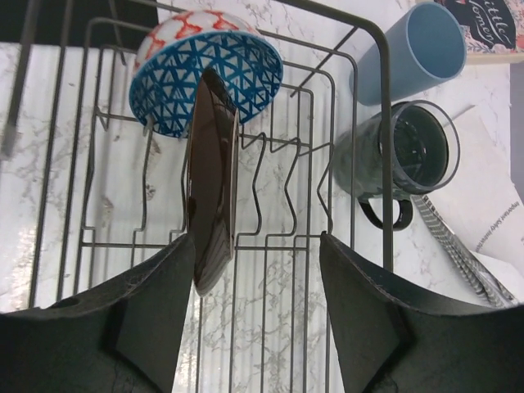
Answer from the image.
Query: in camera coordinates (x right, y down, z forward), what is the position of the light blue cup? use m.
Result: 0.176, -0.163, 0.334
